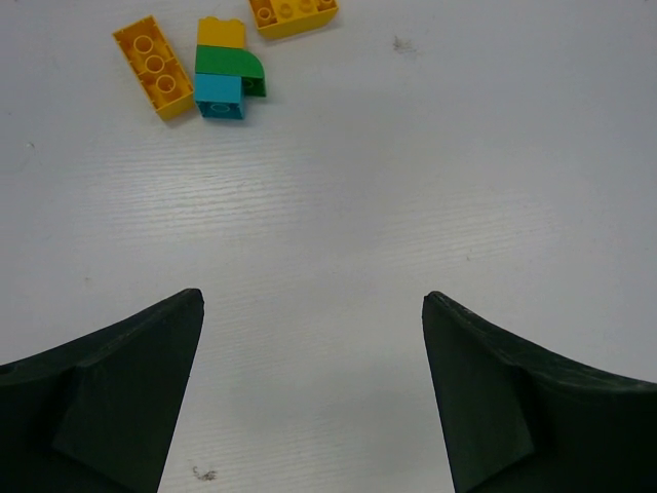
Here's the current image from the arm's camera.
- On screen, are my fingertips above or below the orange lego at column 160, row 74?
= Below
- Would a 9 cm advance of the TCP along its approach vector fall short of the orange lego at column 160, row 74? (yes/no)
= Yes
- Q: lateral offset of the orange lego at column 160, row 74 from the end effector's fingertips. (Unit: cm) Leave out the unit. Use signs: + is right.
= -11.0
